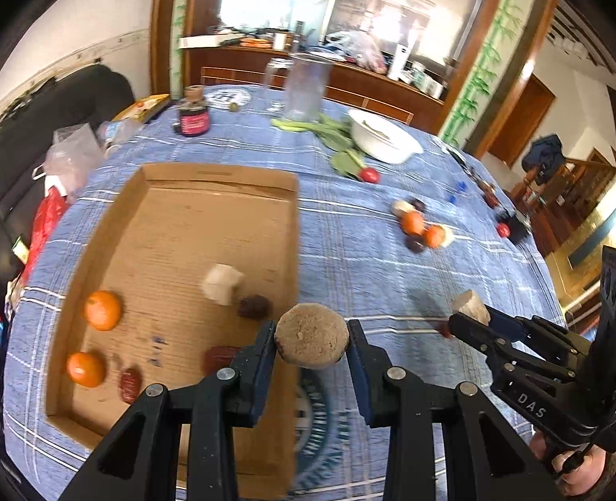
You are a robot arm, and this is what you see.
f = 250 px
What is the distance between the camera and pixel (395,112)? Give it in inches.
33.5 inches.
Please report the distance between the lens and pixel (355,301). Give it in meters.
Roughly 0.235 meters from the viewpoint.
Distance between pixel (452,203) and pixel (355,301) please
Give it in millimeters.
roughly 311 millimeters
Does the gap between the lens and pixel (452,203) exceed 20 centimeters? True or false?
True.
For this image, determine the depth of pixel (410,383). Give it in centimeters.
It's 6.5 centimeters away.
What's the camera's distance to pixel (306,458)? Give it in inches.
Looks like 5.4 inches.
